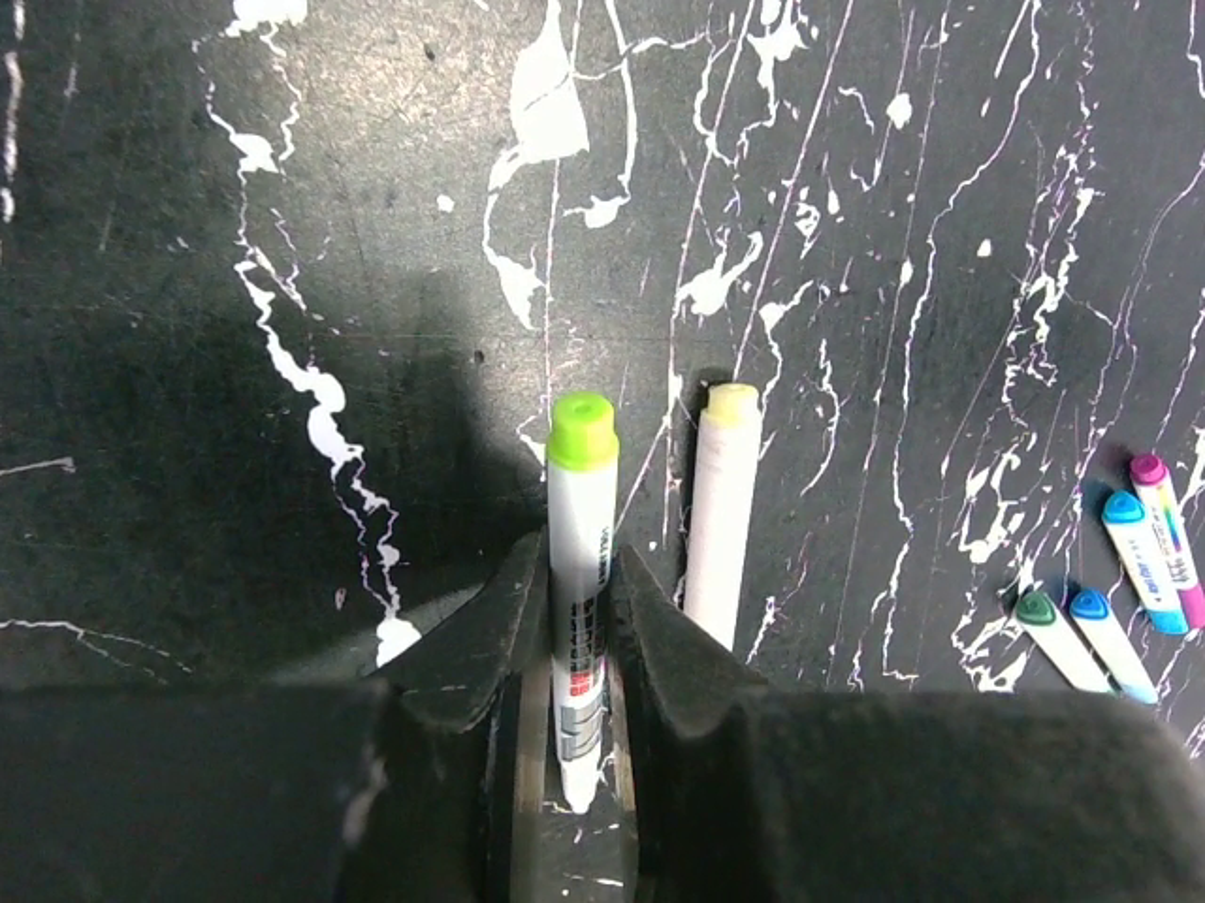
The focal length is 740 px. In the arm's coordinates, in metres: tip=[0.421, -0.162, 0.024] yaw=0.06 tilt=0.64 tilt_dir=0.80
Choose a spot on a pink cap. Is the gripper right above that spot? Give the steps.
Pink cap: pixel (1149, 469)
Spot straight below the gripper: (563, 532)
Offset right in the picture: about 0.220 m
Offset up in the picture: about -0.034 m (measured in the arm's xy plane; from this camera angle, the point appears above the landing spot)
Picture right, in the arm's axes = (cos(yaw), sin(yaw)) = (cos(0.06), sin(0.06)) = (0.998, 0.060)
Picture up, in the arm's axes = (-sin(yaw), cos(yaw)) = (-0.060, 0.998)
Move = offset right * picture right + offset up * picture up = 0.220 * (0.998, 0.060) + (-0.034) * (-0.060, 0.998) = (0.222, -0.021) m
New position = tip + move = (0.421, -0.162) + (0.222, -0.021) = (0.643, -0.183) m
Distance to move = sqrt(0.222^2 + (-0.021)^2) = 0.223 m
Lined up (within 0.02 m)? 0.223 >= 0.02, so no
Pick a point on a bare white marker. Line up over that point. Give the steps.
Bare white marker: pixel (729, 424)
Spot straight below the gripper: (563, 532)
Offset right in the picture: about 0.033 m
Offset up in the picture: about 0.021 m
Picture right, in the arm's axes = (cos(yaw), sin(yaw)) = (cos(0.06), sin(0.06)) = (0.998, 0.060)
Picture up, in the arm's axes = (-sin(yaw), cos(yaw)) = (-0.060, 0.998)
Move = offset right * picture right + offset up * picture up = 0.033 * (0.998, 0.060) + 0.021 * (-0.060, 0.998) = (0.032, 0.023) m
New position = tip + move = (0.421, -0.162) + (0.032, 0.023) = (0.453, -0.139) m
Distance to move = sqrt(0.032^2 + 0.023^2) = 0.039 m
Lined up before moving (within 0.02 m)? 0.039 >= 0.02, so no
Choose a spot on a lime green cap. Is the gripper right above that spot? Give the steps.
Lime green cap: pixel (584, 443)
Spot straight below the gripper: (563, 532)
Offset right in the picture: about -0.014 m (measured in the arm's xy plane; from this camera angle, the point appears right of the landing spot)
Offset up in the picture: about 0.038 m
Picture right, in the arm's axes = (cos(yaw), sin(yaw)) = (cos(0.06), sin(0.06)) = (0.998, 0.060)
Picture up, in the arm's axes = (-sin(yaw), cos(yaw)) = (-0.060, 0.998)
Move = offset right * picture right + offset up * picture up = -0.014 * (0.998, 0.060) + 0.038 * (-0.060, 0.998) = (-0.016, 0.037) m
New position = tip + move = (0.421, -0.162) + (-0.016, 0.037) = (0.405, -0.125) m
Distance to move = sqrt((-0.016)^2 + 0.037^2) = 0.040 m
Lined up (within 0.02 m)? 0.040 >= 0.02, so no
